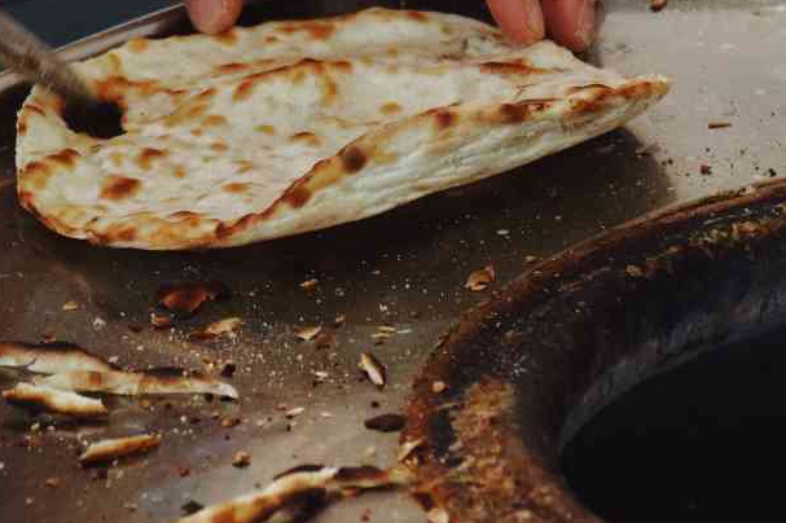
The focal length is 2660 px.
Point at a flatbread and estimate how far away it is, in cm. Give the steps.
Pixel: (306, 127)
Endpoints: (17, 165), (664, 78)
Span in pixels = sqrt((664 - 17)**2 + (165 - 78)**2) = 653 px
Physical span ~ 22.0 cm
Distance = focal length * physical span / span in pixels = 2660 * 22.0 / 653 = 89.6 cm
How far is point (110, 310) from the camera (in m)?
0.82
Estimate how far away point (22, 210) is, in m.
0.88
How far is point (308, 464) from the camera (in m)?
0.74
